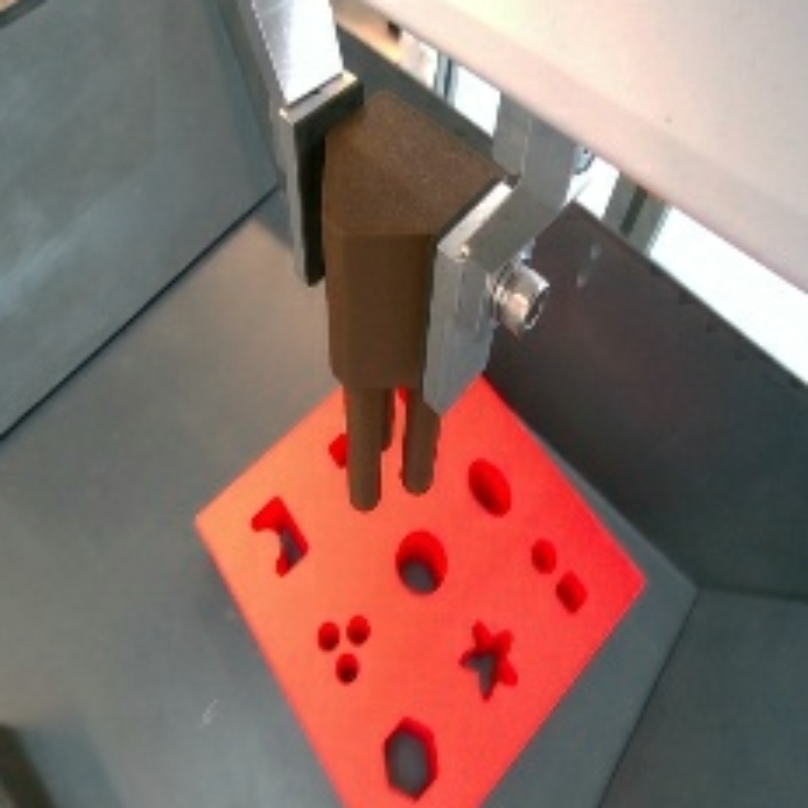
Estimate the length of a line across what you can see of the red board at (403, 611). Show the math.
Actual size ≈ 22.9 cm
Endpoints: (290, 701), (564, 484)
Apparent size = √((564 − 290)² + (701 − 484)²) = 350 px
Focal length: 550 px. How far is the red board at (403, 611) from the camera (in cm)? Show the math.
Depth = focal length × actual size / apparent size = 550 × 22.9 / 350 = 36.0 cm
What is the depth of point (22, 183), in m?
0.467
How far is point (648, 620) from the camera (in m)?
0.421
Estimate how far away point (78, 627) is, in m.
0.415
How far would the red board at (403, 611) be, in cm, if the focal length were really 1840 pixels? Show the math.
Depth = focal length × actual size / apparent size = 1840 × 22.9 / 350 = 120.4 cm
